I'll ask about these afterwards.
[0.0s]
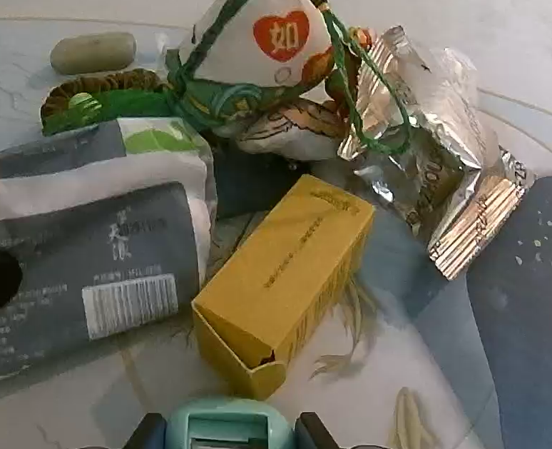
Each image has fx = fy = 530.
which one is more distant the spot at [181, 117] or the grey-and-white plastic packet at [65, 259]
the spot at [181, 117]
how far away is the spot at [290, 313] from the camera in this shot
about 15.9 cm
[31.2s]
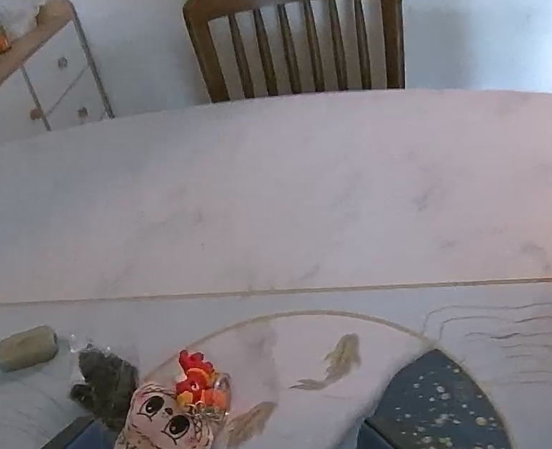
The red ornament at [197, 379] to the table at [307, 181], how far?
about 23.3 cm
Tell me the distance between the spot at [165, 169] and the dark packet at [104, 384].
about 27.1 cm
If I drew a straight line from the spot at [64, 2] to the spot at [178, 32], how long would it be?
about 29.1 cm
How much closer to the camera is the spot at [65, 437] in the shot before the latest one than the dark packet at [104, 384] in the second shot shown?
13.7 cm
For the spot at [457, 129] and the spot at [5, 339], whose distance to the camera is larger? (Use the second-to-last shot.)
the spot at [457, 129]
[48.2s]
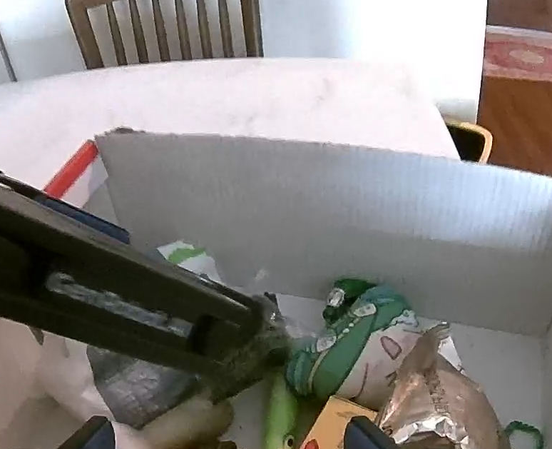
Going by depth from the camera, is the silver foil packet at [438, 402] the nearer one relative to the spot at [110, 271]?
no
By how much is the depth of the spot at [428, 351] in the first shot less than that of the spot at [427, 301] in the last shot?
10.9 cm
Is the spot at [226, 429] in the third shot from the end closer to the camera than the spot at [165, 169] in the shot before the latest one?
yes
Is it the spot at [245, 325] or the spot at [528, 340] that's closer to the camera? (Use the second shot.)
the spot at [528, 340]
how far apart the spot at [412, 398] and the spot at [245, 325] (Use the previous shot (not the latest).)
about 12.2 cm
